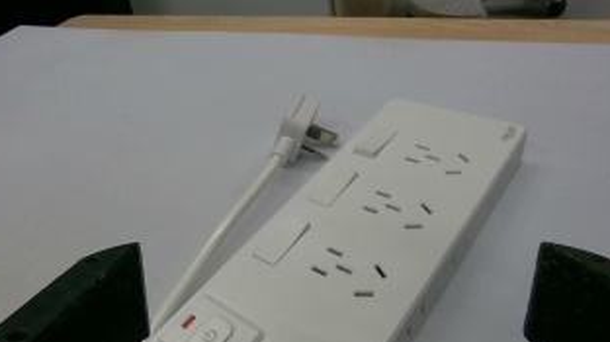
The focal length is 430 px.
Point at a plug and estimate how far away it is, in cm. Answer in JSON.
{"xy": [302, 131], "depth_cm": 26.4}
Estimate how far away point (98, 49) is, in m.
0.506
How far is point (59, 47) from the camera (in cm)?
53.3
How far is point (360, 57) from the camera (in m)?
0.378
